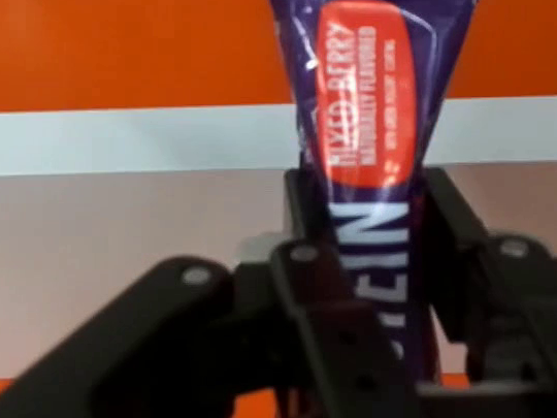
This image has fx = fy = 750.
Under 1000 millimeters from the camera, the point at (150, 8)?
Yes
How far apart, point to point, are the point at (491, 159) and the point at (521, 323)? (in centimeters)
13.9 centimeters
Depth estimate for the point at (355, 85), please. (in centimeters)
15.0 centimeters
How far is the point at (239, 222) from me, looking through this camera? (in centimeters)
26.0 centimeters
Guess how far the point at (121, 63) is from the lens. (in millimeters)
549 millimeters
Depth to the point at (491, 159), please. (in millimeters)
237 millimeters
